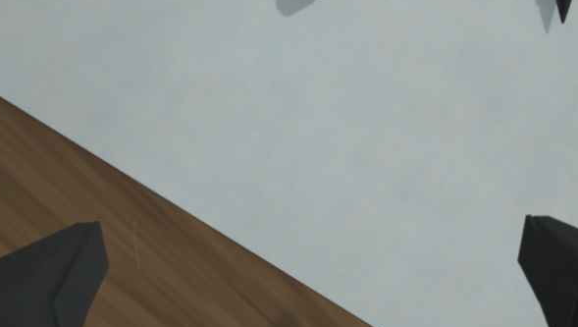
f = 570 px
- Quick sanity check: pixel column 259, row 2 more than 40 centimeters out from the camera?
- No.
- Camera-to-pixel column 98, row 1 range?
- 15 centimeters.
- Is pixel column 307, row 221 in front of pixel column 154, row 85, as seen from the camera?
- No.
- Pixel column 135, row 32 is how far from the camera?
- 16 centimeters.
